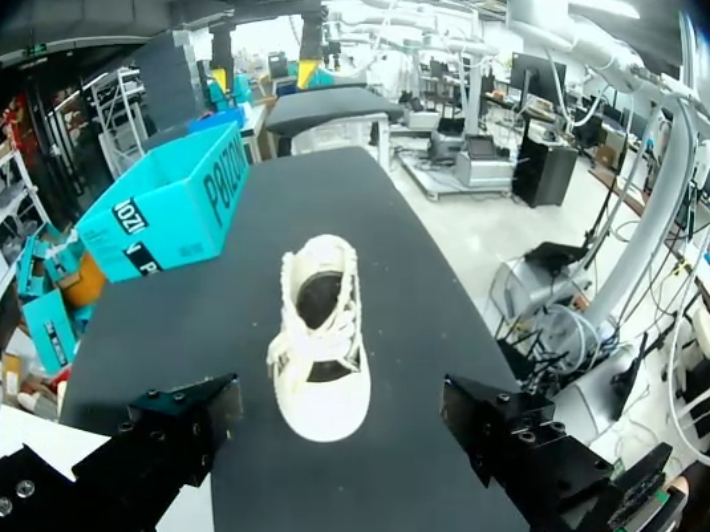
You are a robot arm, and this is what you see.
What's the depth of the point at (117,263) in this frame in centimetres? Digits only.
=> 40.1
Range to the point at (291,511) in centimetres? Digits only.
=> 18.3
Is the point at (376,104) nearer than 94 centimetres to the camera or not? Answer yes or no.
=> no
Please report the distance between the lens and the point at (328,190). (Unit: centimetres) Digits only.
=> 60.3
Judging from the image, how far is the point at (291,511) from the point at (531,236) in centimetres? Digits only.
=> 199.5
Given 70 centimetres, is the point at (531,236) nearer the camera than that? Answer yes or no.
=> no
Give me the range from the camera to the point at (163,239). (Unit: centimetres) Digits only.
=> 40.0
